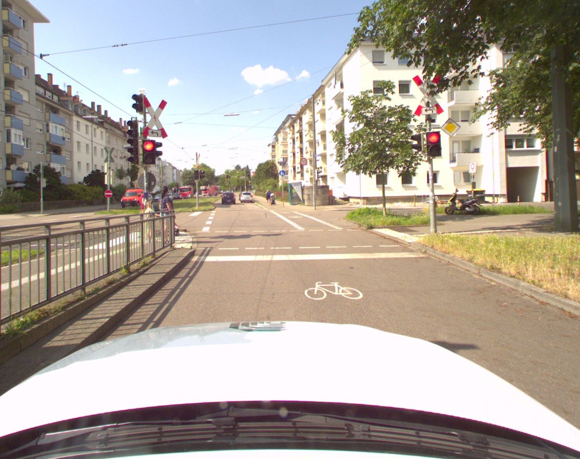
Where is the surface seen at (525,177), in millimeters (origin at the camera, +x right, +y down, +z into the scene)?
(20851, -4779, 33236)

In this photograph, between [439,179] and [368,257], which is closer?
[368,257]

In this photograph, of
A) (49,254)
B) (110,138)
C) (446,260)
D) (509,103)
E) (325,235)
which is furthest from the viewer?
(110,138)

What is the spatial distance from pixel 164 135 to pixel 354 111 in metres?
9.15

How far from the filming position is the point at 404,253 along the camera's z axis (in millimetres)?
8094

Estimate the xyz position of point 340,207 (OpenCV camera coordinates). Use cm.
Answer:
(397, -187, 2874)

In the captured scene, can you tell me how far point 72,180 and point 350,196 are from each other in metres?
41.4

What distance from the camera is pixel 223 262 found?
7471 mm

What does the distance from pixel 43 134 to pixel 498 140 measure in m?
50.8

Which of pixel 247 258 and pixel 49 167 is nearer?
pixel 247 258

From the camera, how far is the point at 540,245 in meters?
7.81

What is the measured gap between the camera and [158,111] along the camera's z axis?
33.7 ft

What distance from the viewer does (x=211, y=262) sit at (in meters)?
7.38

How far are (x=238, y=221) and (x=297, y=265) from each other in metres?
10.6

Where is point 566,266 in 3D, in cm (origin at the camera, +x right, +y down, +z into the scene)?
(437, 55, 617)

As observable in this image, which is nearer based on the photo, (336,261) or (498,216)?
(336,261)

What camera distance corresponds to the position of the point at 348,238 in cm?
1075

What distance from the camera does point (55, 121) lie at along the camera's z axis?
42312 millimetres

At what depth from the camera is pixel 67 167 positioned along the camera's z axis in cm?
4726

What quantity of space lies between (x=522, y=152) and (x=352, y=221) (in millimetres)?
23328

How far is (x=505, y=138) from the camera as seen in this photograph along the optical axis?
1202 inches

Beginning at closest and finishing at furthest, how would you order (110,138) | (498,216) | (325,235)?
(325,235)
(498,216)
(110,138)

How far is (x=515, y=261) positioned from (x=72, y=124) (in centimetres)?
5825
